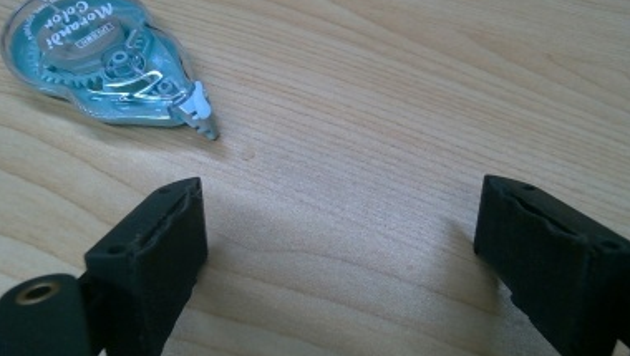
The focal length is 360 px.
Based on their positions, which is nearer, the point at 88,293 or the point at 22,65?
the point at 88,293

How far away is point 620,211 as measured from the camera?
113 mm

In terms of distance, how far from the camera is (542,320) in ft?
0.23

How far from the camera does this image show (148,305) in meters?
0.06

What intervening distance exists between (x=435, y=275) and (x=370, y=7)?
4.54 inches

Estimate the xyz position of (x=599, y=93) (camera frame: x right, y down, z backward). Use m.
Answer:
(0.107, -0.032, -0.135)

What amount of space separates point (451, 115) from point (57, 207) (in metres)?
0.13

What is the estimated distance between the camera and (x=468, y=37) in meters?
0.15

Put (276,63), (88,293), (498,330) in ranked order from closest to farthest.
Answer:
(88,293) < (498,330) < (276,63)

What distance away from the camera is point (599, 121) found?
0.13m

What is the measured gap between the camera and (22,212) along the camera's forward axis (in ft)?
0.35

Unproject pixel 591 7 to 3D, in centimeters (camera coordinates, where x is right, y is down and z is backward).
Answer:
(12.2, -7.5, -15.8)

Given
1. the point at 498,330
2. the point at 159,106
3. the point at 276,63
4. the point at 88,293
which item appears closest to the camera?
the point at 88,293

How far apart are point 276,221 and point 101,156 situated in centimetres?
6.3

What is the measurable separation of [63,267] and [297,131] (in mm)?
80

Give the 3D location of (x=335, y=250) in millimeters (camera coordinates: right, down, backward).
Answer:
(6, 21, -105)

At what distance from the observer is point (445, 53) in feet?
0.47

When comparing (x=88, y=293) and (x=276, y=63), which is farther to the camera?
(x=276, y=63)

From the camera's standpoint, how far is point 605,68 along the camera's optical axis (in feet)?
0.46

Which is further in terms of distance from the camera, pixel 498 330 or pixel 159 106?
pixel 159 106

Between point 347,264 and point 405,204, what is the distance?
26 millimetres

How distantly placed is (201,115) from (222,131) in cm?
1.4

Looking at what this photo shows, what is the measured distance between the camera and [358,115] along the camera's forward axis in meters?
0.13
